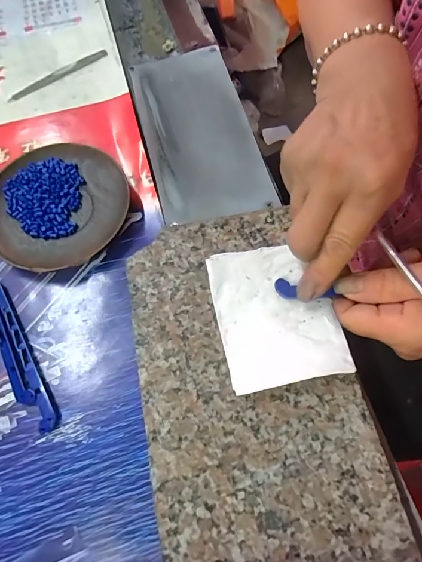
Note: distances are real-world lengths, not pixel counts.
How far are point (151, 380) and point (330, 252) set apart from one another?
0.14m

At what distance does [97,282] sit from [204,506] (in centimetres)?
16.8

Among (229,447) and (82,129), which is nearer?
(229,447)

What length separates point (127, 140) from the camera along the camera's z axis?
1.060 ft

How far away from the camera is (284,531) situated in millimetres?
191

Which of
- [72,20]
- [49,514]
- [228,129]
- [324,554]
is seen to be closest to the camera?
[324,554]

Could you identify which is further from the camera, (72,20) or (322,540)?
(72,20)

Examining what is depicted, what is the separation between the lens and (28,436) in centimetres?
23.6

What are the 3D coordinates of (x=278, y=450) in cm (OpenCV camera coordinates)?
(3.9, 9.8, 20.7)

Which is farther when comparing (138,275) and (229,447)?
(138,275)

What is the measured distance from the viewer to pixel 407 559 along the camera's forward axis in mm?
185

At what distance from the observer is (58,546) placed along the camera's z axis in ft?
0.69

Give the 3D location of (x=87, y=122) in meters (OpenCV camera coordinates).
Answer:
(-0.116, -0.150, 0.339)

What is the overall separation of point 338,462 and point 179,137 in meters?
0.28

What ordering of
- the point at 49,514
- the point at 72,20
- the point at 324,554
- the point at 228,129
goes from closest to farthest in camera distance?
1. the point at 324,554
2. the point at 49,514
3. the point at 228,129
4. the point at 72,20

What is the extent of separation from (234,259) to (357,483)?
151 mm

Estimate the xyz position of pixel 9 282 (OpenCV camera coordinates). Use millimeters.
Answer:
(-156, 1, 279)

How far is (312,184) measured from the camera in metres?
0.21

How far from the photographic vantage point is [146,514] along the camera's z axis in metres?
0.22

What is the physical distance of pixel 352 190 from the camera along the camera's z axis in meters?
0.20

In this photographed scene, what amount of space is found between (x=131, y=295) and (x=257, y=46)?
132.0 cm

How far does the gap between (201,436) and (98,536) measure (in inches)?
3.40

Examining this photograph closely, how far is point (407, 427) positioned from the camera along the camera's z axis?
0.34 metres
